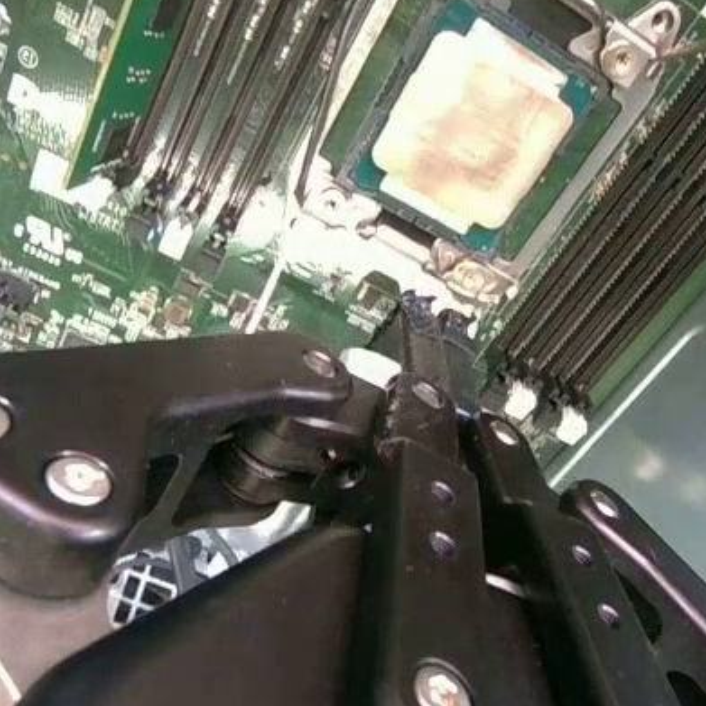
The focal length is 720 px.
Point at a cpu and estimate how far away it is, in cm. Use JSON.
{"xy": [473, 121], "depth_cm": 18.6}
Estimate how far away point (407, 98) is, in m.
0.183
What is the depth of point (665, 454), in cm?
21.0
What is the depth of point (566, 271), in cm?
21.5
